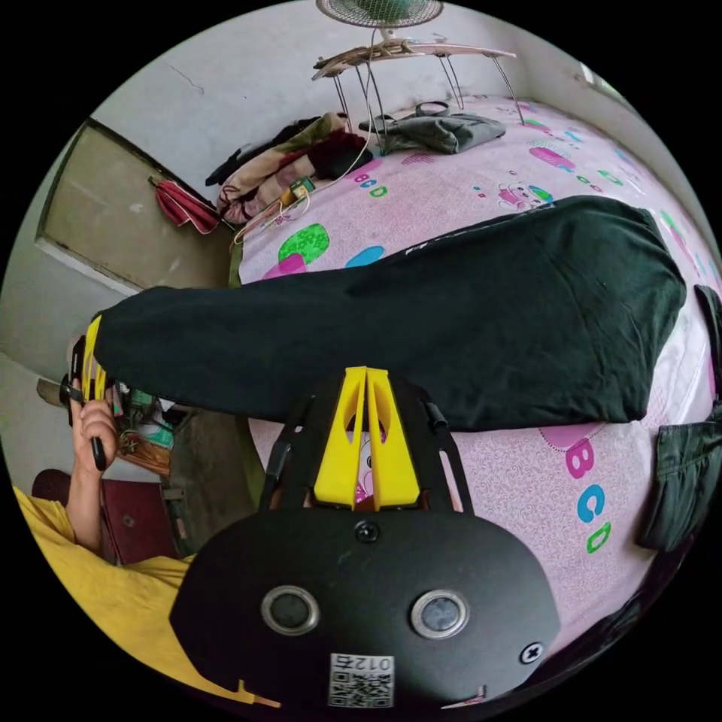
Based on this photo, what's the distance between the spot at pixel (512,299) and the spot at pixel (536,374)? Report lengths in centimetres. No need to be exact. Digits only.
8
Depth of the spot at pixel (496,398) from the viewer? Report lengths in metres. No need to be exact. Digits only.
0.17
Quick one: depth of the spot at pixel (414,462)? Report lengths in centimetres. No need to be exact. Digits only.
7
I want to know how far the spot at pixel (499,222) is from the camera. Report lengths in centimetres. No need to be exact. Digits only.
22
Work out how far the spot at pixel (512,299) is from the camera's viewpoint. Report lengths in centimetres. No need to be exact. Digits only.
19
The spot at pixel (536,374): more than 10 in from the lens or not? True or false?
False
